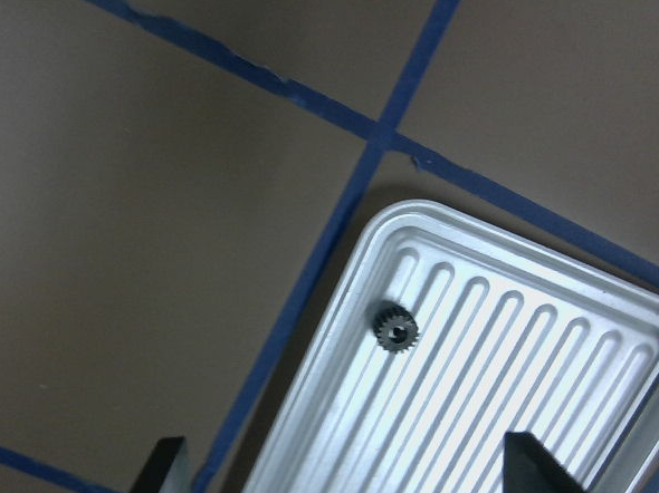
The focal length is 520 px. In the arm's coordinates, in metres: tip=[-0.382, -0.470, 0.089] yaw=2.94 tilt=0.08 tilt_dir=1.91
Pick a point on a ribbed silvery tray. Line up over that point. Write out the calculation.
Ribbed silvery tray: pixel (469, 438)
Going straight down, the gripper lands at: (318, 335)
Offset right in the image: about 0.083 m
Offset up in the image: about -0.065 m
Image right, in the arm's axes = (cos(yaw), sin(yaw)) = (cos(2.94), sin(2.94)) = (-0.980, 0.200)
Image up, in the arm's axes = (-sin(yaw), cos(yaw)) = (-0.200, -0.980)
Move = offset right * image right + offset up * image up = 0.083 * (-0.980, 0.200) + (-0.065) * (-0.200, -0.980) = (-0.068, 0.080) m
New position = tip + move = (-0.382, -0.470) + (-0.068, 0.080) = (-0.450, -0.390) m
Distance to move = sqrt((-0.068)^2 + 0.080^2) = 0.105 m
Already lined up (within 0.02 m)? 0.105 >= 0.02, so no
